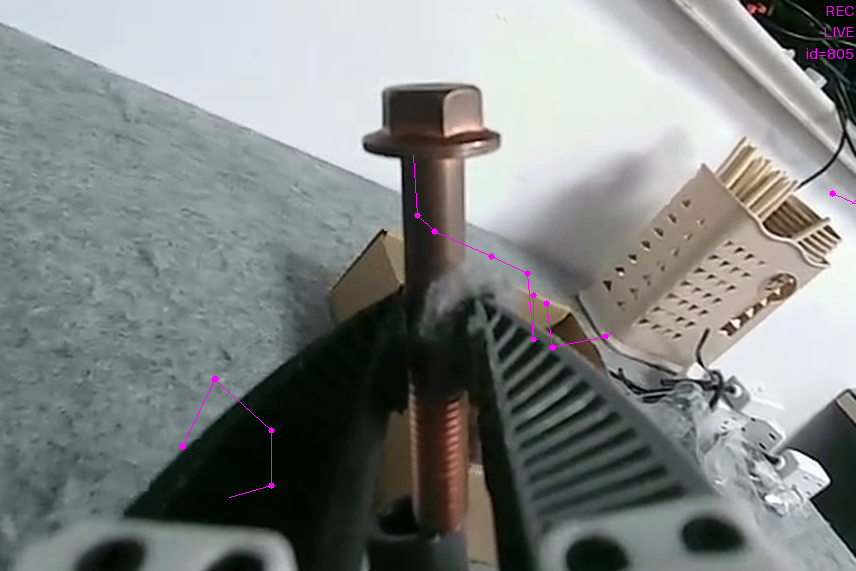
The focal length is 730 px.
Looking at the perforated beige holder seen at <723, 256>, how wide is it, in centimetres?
I'd put it at 19.6 cm.
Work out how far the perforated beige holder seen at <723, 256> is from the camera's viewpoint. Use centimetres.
Maybe 57.9 cm.
